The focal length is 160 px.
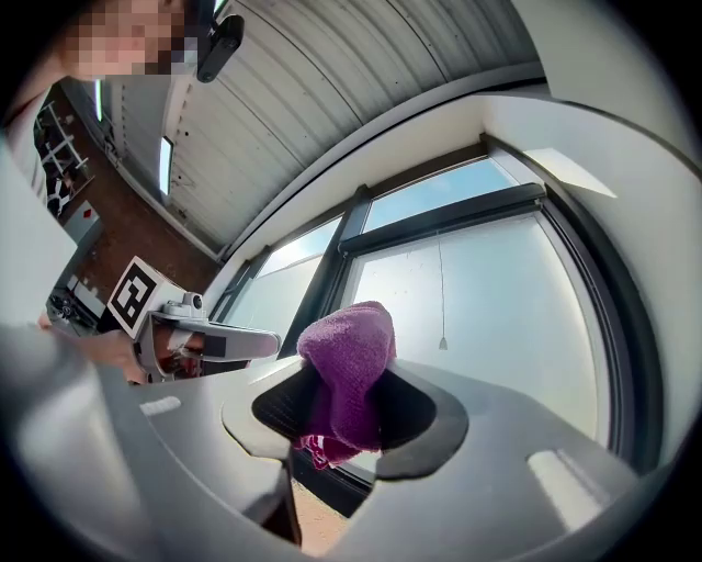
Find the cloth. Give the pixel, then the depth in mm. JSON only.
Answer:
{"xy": [344, 373], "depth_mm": 73}

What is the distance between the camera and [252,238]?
2263mm

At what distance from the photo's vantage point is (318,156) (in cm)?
135.1

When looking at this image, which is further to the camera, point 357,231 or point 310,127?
point 310,127

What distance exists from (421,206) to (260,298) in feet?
4.727

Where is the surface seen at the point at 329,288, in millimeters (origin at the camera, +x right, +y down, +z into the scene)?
(-76, 55, 678)

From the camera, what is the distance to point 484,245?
1.507 ft

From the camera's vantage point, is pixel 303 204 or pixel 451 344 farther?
pixel 303 204

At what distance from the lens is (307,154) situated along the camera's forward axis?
4.445 ft

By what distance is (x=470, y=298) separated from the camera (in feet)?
1.321

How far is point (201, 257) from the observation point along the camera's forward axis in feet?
9.276

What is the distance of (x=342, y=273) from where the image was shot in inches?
28.66

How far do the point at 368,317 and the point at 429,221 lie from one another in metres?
0.562

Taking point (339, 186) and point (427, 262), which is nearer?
point (427, 262)

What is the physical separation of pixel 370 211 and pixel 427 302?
871 mm

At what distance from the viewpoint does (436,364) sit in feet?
1.185

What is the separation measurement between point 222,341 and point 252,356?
31 millimetres

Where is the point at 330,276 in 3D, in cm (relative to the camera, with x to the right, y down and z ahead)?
(-7.5, 0.6, 71.4)
